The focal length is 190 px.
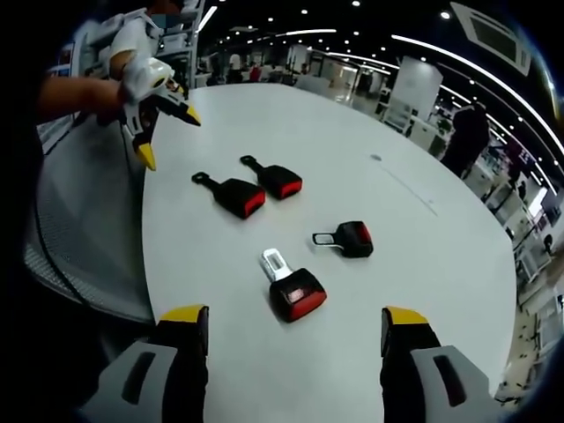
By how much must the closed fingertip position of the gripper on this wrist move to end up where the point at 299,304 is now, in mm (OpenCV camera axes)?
(7, 24, 48)

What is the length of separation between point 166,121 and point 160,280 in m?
0.70

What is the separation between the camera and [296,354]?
15.6 centimetres

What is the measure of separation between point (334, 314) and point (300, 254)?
3.59 inches

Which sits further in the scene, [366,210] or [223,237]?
[366,210]

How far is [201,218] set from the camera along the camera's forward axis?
264 mm

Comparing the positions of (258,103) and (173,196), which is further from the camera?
(258,103)

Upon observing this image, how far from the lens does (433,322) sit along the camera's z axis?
0.599ft

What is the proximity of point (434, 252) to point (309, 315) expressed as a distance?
11.04 inches

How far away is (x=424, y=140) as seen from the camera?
2180 mm

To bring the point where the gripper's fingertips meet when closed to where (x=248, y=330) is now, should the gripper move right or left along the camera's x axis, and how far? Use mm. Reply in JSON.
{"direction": "left", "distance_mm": 45}

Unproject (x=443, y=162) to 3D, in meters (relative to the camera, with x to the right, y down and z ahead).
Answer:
(1.930, -0.691, 1.639)

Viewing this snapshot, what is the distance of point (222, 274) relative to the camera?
209 millimetres

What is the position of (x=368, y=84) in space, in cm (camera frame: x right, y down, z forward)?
(230.9, -382.9, 394.8)

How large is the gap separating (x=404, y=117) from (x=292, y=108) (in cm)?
311.6

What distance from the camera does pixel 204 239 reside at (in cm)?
23.9

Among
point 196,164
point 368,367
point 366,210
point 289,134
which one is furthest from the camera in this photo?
point 289,134

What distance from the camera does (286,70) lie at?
4.01 m

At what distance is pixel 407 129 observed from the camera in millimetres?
2366

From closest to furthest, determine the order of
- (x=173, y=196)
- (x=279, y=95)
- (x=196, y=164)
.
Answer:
(x=173, y=196), (x=196, y=164), (x=279, y=95)

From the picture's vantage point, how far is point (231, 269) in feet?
0.71

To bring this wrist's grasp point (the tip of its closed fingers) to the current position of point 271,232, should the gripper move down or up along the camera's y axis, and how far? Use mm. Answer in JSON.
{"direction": "up", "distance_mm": 42}

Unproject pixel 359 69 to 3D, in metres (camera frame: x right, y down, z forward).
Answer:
(2.147, -4.441, 3.930)

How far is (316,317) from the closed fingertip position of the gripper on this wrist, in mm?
86

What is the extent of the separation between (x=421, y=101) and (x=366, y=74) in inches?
85.98

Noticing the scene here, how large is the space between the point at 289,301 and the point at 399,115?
3.80 m
